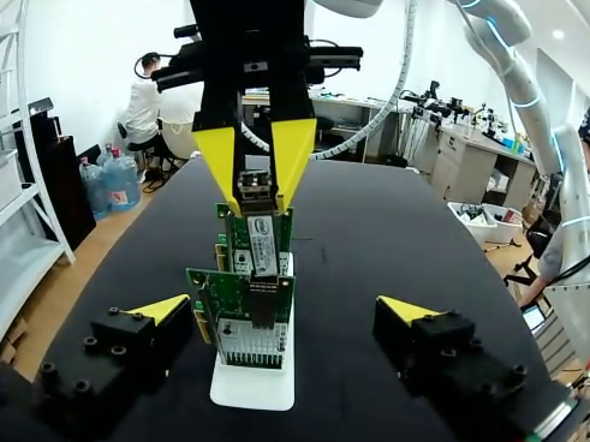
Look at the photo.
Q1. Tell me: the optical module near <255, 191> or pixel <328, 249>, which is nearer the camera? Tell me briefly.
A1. Pretty sure it's the optical module near <255, 191>.

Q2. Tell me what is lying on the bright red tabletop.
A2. The tabletop is black, not red, and a white base holding green circuit boards is on it.

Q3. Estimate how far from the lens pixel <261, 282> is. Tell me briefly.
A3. Approximately 13.0 cm.

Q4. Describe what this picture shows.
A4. A robotic gripper with yellow fingertips holds a small labelled module above green circuit boards on a black table, in a bright workshop with desks and robot arms in the background.

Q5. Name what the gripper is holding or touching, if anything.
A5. A small metallic module with a white label

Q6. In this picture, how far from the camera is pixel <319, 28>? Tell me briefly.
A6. Roughly 220.3 cm.

